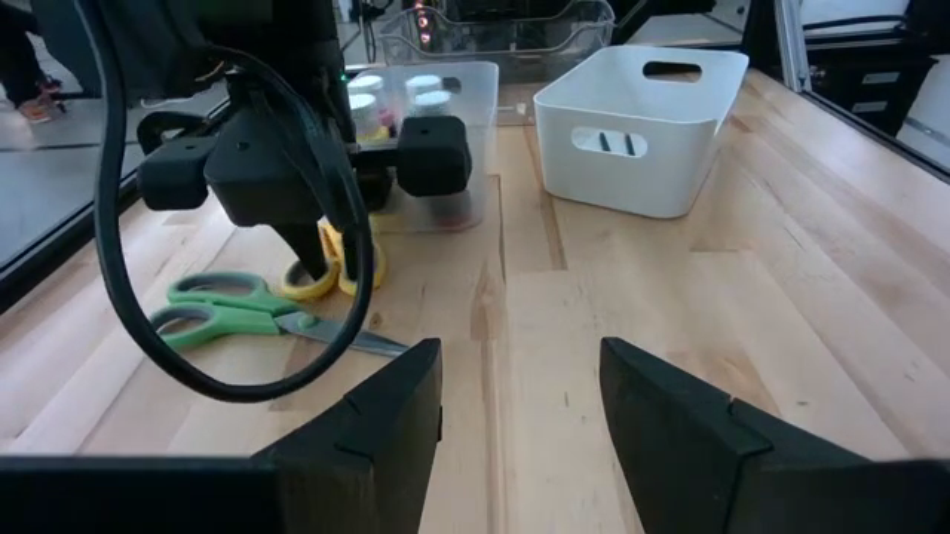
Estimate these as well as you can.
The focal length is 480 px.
The sideways direction that takes the gripper toward the scissors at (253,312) is left.
The translation of the scissors at (253,312) that puts it where the smooth white plastic bin at (612,116) is, in camera coordinates, is 24.0 centimeters to the right, 13.6 centimeters up and 2.9 centimeters forward.
